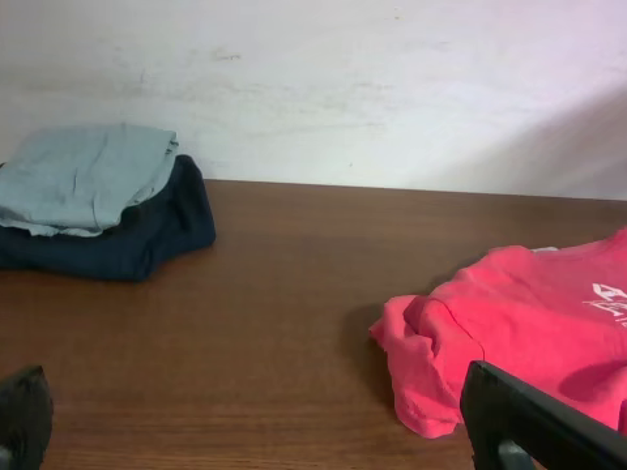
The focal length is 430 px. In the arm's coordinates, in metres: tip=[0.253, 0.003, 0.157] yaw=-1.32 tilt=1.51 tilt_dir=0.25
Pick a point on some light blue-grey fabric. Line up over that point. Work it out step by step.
Light blue-grey fabric: pixel (82, 171)
Where the gripper would land: below the image
Offset right in the image ≈ -0.177 m
Offset up in the image ≈ 0.342 m
Image right, in the arm's axes = (cos(yaw), sin(yaw)) = (cos(-1.32), sin(-1.32)) = (0.248, -0.969)
Image up, in the arm's axes = (-sin(yaw), cos(yaw)) = (0.969, 0.248)
Move = offset right × image right + offset up × image up = -0.177 × (0.248, -0.969) + 0.342 × (0.969, 0.248) = (0.288, 0.256) m
Goal = tip + move = (0.253, 0.003) + (0.288, 0.256) = (0.541, 0.259) m
Distance to move = √(0.288² + 0.256²) = 0.385 m
Lined up before moving (within 0.02 m)? 0.385 ≥ 0.02, so no
